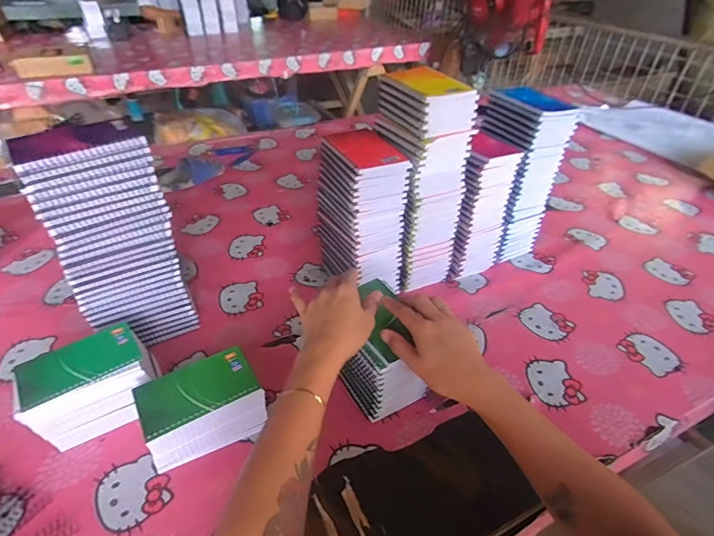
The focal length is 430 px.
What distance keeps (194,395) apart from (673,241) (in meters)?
1.033

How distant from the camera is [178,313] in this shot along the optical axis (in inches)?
25.97

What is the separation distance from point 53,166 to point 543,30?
7.525 ft

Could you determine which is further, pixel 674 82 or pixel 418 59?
pixel 418 59

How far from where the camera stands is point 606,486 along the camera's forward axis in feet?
1.313

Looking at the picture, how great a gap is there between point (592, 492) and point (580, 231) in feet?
2.269

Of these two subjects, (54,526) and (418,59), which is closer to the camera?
(54,526)

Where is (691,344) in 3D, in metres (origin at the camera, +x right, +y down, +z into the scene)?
(0.555, 0.127, 0.708)

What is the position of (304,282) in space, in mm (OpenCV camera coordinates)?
(-98, 26, 792)

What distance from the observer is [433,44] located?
8.227 feet

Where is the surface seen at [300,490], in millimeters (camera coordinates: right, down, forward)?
(-46, 180, 345)

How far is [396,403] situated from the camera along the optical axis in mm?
587

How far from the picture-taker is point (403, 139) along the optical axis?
2.098 ft

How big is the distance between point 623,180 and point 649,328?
2.256 ft

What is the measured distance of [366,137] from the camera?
653 mm

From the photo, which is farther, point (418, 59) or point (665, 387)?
point (418, 59)

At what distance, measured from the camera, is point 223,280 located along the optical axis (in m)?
0.787

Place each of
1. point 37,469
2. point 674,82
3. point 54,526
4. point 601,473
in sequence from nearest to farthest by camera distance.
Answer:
1. point 601,473
2. point 54,526
3. point 37,469
4. point 674,82

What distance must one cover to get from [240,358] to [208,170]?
0.700 meters

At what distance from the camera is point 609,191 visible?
1.157 metres

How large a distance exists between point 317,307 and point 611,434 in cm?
42.9

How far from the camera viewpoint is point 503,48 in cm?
231.1

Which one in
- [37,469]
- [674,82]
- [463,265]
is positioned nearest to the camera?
[37,469]
